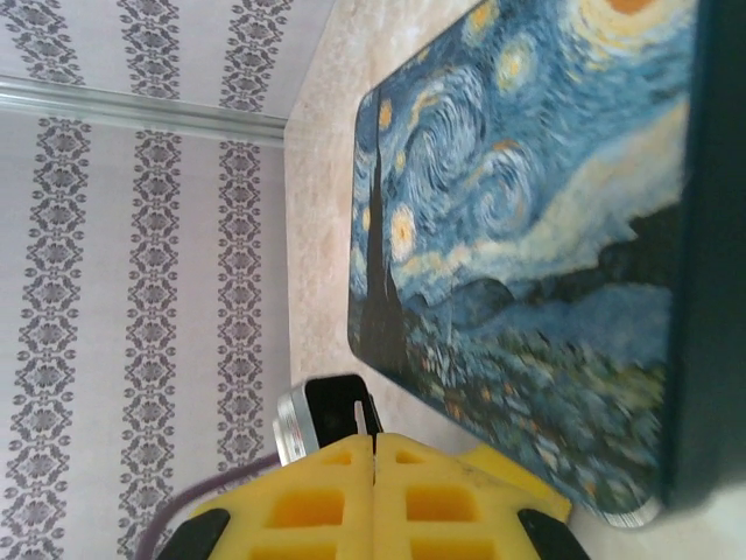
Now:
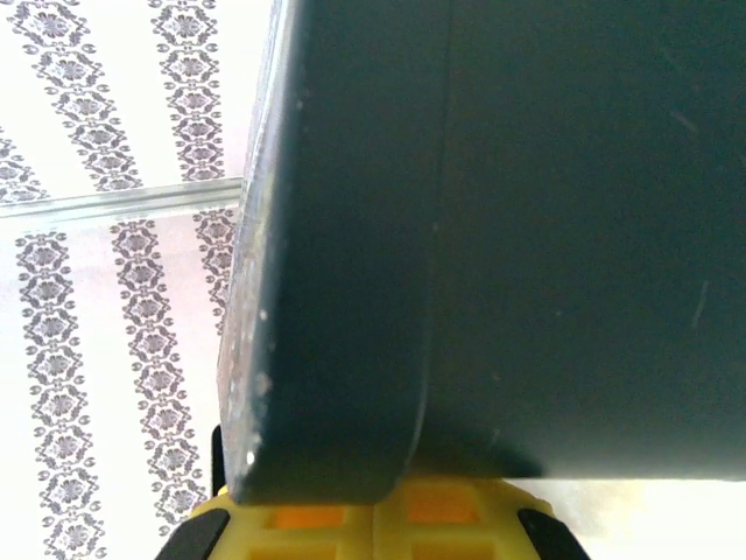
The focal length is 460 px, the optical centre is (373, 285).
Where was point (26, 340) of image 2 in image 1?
[31, 221]
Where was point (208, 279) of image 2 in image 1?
[221, 208]
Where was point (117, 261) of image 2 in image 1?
[136, 168]
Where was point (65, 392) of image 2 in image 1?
[60, 282]
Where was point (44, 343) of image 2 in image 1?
[48, 229]
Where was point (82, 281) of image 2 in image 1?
[97, 178]
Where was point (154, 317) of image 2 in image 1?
[161, 232]
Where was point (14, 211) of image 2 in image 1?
[45, 89]
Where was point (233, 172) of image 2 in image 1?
[271, 110]
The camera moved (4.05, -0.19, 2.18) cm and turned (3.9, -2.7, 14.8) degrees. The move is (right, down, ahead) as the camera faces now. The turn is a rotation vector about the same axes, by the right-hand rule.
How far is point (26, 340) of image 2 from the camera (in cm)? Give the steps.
Match in image 1: (31, 221)
Lens distortion: small
With the camera's turn undone = (31, 221) rotated by (-3.9, 2.7, -14.8) degrees = (63, 337)
Shift in x = 63 - 26 = 37 px
Pixels from centre = 63 - 373 = -310 px
Depth = (focal length * move right - pixels from centre * move ahead) / shift = (460 * 4.05 - (-310) * 2.18) / 37 = (1863 - (-675.8)) / 37 = 2538.8 / 37 = 68.6 cm
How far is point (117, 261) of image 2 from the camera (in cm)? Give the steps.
Match in image 1: (136, 168)
Lens distortion: small
With the camera's turn undone = (136, 168) rotated by (-3.9, 2.7, -14.8) degrees = (148, 262)
Shift in x = 148 - 117 = 31 px
Pixels from centre = 148 - 373 = -225 px
Depth = (focal length * move right - pixels from centre * move ahead) / shift = (460 * 4.05 - (-225) * 2.18) / 31 = (1863 - (-490.5)) / 31 = 2353.5 / 31 = 75.9 cm
